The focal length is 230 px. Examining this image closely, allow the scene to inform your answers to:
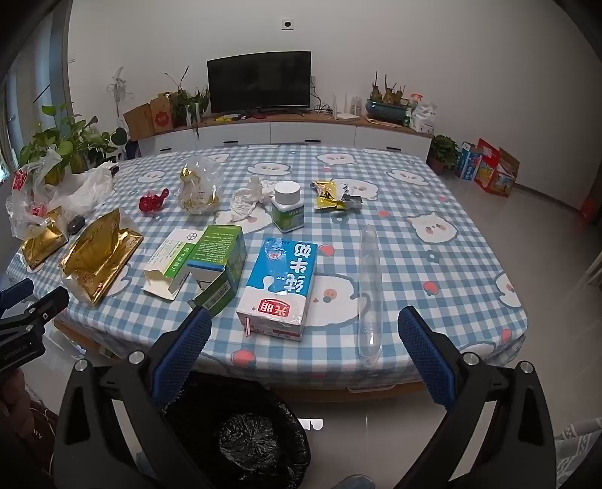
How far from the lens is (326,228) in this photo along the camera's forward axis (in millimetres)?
365

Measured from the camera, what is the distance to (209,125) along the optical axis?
1358mm

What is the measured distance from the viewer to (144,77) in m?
1.182

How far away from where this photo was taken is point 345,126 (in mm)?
1373

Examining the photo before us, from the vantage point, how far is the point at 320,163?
1.805 ft

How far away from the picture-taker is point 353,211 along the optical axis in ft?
1.318

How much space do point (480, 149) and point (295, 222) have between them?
2.113 metres

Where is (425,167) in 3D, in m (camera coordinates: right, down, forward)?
(0.345, -0.225, 0.586)

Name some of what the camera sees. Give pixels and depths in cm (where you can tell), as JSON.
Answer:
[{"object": "table", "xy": [432, 263], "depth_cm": 31.4}, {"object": "bin", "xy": [240, 440]}, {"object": "milk carton", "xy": [277, 286], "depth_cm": 23.3}]

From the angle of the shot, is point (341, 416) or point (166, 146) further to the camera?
point (166, 146)

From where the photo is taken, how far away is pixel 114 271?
26.8cm

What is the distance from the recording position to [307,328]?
24.2 centimetres

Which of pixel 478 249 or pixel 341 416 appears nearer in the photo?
pixel 478 249

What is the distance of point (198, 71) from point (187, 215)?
5.380ft

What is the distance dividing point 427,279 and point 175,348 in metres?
0.311

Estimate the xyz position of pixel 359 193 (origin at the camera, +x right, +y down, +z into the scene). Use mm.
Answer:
(104, -102, 447)

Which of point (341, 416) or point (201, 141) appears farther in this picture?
point (201, 141)

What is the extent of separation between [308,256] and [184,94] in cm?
173.1
